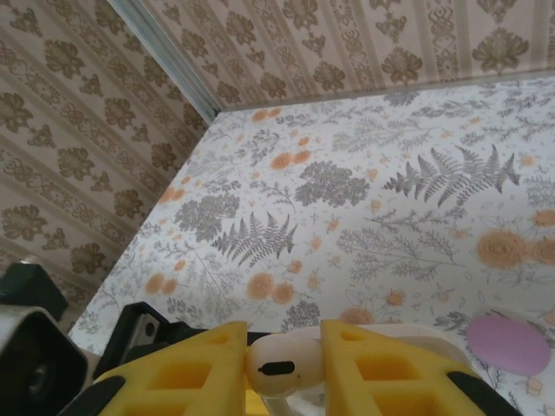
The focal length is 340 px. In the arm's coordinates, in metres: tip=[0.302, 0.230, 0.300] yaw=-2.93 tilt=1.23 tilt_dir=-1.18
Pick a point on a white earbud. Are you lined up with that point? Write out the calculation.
White earbud: pixel (279, 362)
Spot straight below the gripper: (284, 336)
Offset right in the picture ≈ 0.004 m
Offset up in the picture ≈ -0.011 m
Picture right, in the arm's axes = (cos(yaw), sin(yaw)) = (cos(-2.93), sin(-2.93)) = (-0.978, -0.210)
Picture up, in the arm's axes = (-sin(yaw), cos(yaw)) = (0.210, -0.978)
Move = offset right × picture right + offset up × picture up = 0.004 × (-0.978, -0.210) + (-0.011) × (0.210, -0.978) = (-0.006, 0.010) m
Goal = tip + move = (0.302, 0.230) + (-0.006, 0.010) = (0.296, 0.240) m
Distance to move = √((-0.006)² + 0.010²) = 0.012 m
Lined up (within 0.02 m)? 0.012 < 0.02, so yes
